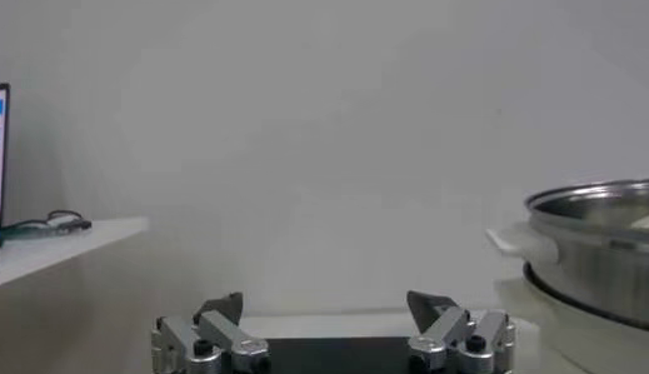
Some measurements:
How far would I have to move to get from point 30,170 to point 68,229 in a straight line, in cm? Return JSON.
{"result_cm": 34}
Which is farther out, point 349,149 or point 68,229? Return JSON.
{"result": "point 349,149"}
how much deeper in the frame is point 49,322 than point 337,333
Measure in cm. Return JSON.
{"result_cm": 16}
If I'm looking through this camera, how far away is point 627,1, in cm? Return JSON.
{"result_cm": 63}
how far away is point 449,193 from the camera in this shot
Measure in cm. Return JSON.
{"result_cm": 69}
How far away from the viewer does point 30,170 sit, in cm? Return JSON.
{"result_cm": 79}
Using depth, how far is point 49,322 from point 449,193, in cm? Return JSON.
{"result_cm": 83}
